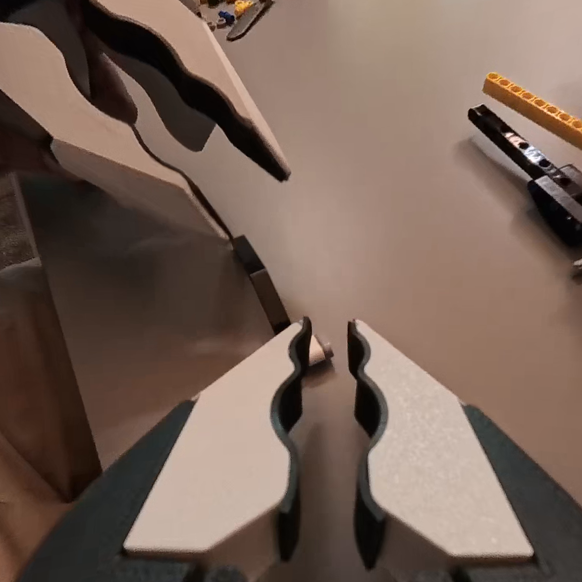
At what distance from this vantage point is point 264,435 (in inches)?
3.20

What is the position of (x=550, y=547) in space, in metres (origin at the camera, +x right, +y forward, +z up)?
(0.041, 0.054, -0.041)

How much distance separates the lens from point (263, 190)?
25.2 cm

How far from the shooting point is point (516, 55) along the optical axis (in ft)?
0.98

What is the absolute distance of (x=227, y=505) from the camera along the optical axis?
6.6cm

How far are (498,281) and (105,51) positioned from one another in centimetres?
20.3

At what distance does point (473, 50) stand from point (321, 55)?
10.7 centimetres

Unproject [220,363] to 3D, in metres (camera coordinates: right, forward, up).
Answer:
(-0.031, 0.187, -0.037)

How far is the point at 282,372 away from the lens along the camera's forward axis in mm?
102

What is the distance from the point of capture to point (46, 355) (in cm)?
27.2

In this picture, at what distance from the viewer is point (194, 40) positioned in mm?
178

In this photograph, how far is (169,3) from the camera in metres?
0.18

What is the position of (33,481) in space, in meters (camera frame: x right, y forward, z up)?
(-0.149, 0.238, -0.116)

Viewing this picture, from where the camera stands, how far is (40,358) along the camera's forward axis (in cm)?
27.0
